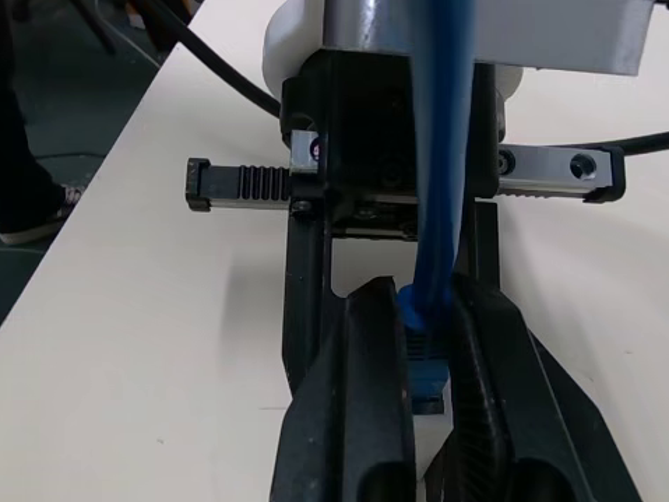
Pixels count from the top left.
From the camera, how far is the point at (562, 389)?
2.6 inches

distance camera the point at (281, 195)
5.5 inches

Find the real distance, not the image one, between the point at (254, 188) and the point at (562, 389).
3.7 inches

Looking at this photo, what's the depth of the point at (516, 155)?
5.0 inches

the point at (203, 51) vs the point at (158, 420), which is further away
the point at (203, 51)

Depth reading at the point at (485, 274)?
4.8 inches

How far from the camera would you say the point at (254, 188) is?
5.5 inches

